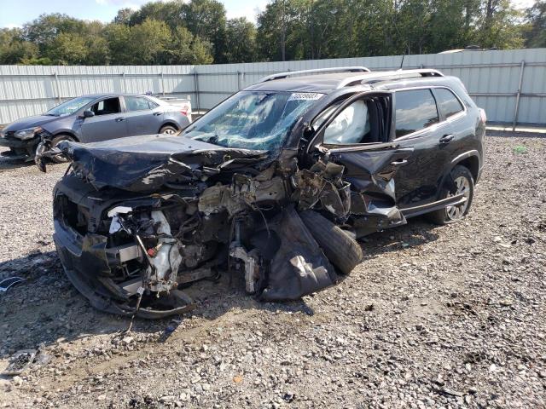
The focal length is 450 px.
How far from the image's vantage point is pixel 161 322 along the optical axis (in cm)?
371

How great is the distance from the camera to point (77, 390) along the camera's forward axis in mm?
2947

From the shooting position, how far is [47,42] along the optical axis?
52438mm

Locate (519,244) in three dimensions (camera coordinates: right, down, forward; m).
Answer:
(2.80, 0.46, 5.12)

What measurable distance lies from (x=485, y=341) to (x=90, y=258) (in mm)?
3063

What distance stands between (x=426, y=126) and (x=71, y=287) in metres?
4.16

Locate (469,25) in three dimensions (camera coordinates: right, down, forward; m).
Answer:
(14.61, -13.35, 33.56)

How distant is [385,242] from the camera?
532 centimetres

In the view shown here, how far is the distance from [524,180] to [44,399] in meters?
8.02

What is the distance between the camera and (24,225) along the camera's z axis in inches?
246

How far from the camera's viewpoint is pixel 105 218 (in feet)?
11.7

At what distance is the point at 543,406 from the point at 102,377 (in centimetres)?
278

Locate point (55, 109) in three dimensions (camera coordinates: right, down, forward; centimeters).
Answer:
(-558, -244, 1156)

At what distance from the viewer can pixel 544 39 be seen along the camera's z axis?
3894cm

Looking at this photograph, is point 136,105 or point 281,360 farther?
point 136,105

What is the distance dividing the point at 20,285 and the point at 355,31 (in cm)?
3925

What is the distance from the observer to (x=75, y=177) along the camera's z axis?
13.7ft

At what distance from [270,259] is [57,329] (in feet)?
6.07

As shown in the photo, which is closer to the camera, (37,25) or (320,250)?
(320,250)

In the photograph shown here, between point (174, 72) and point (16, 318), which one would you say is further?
point (174, 72)

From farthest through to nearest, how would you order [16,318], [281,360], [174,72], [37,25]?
[37,25], [174,72], [16,318], [281,360]

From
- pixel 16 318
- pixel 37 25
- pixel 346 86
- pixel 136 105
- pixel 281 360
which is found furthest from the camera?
pixel 37 25

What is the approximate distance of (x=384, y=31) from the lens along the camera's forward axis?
121 ft
